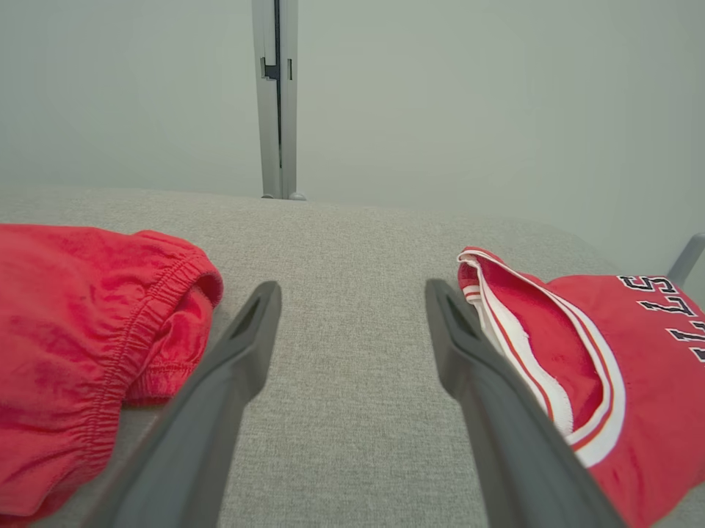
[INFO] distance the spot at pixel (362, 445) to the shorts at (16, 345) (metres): 0.169
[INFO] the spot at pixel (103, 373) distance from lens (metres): 0.165
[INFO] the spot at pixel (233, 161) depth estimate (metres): 0.753
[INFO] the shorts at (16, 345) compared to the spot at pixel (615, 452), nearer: shorts at (16, 345)
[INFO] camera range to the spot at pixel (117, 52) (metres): 0.636
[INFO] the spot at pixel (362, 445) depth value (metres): 0.198
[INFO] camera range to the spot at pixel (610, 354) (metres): 0.238
